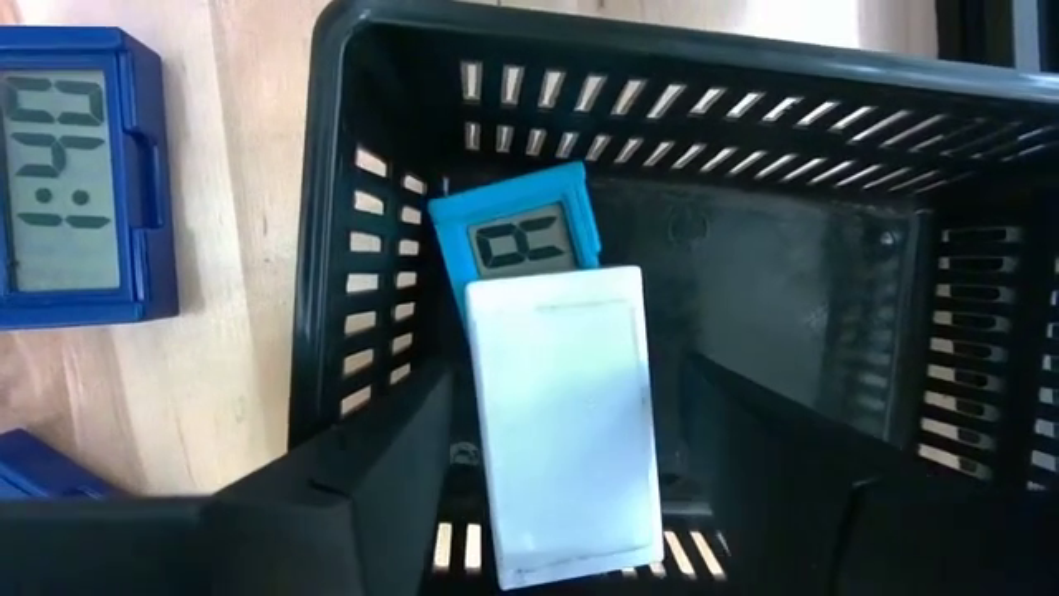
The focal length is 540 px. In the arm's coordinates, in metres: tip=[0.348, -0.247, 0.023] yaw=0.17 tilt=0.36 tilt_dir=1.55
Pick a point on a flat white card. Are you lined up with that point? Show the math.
Flat white card: at (561, 421)
Where the gripper would land: (579, 388)
Gap right in the picture ≈ -0.005 m
Gap up in the picture ≈ -0.004 m
Picture right, in the arm's axes = (cos(yaw), sin(yaw)) = (cos(0.17), sin(0.17)) = (0.986, 0.169)
Picture up, in the arm's axes = (-sin(yaw), cos(yaw)) = (-0.169, 0.986)
Move = gap right × picture right + gap up × picture up = -0.005 × (0.986, 0.169) + (-0.004) × (-0.169, 0.986) = (-0.004, -0.005) m
New position = tip + move = (0.348, -0.247) + (-0.004, -0.005) = (0.344, -0.252) m
Length of the move = √((-0.004)² + (-0.005)²) = 0.006 m
Lined up (within 0.02 m)? 0.006 < 0.02, so yes
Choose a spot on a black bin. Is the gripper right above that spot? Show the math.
Black bin: at (795, 249)
Where the gripper would land: (579, 388)
Gap right in the picture ≈ 0.060 m
Gap up in the picture ≈ 0.030 m
Picture right, in the arm's axes = (cos(yaw), sin(yaw)) = (cos(0.17), sin(0.17)) = (0.986, 0.169)
Picture up, in the arm's axes = (-sin(yaw), cos(yaw)) = (-0.169, 0.986)
Move = gap right × picture right + gap up × picture up = 0.060 × (0.986, 0.169) + 0.030 × (-0.169, 0.986) = (0.054, 0.040) m
New position = tip + move = (0.348, -0.247) + (0.054, 0.040) = (0.402, -0.207) m
Length of the move = √(0.054² + 0.040²) = 0.067 m
Lined up (within 0.02 m)? 0.067 ≥ 0.02, so no
